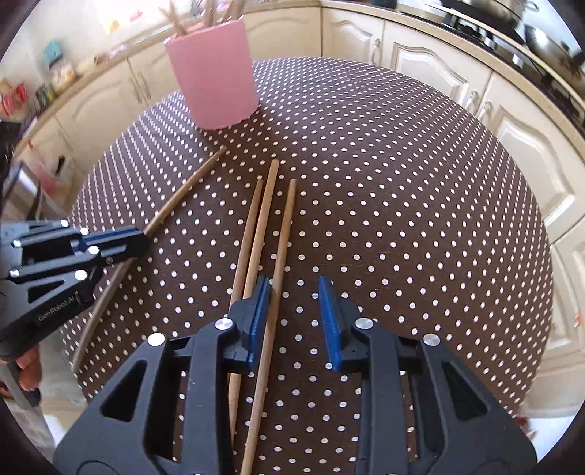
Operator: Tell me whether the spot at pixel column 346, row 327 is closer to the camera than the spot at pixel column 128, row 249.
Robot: yes
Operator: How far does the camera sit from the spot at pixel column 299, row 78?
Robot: 259 millimetres
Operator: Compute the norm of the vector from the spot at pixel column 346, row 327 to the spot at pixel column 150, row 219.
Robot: 165 millimetres
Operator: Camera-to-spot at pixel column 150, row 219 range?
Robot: 158 millimetres
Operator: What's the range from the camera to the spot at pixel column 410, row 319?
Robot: 112 millimetres
